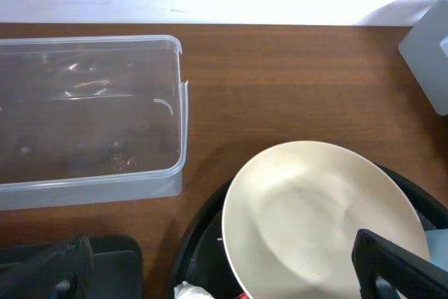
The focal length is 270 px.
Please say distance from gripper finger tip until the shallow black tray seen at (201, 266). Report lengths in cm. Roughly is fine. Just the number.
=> 22
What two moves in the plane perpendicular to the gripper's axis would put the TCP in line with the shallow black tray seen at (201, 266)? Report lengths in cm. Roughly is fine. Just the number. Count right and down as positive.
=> (-3, 17)
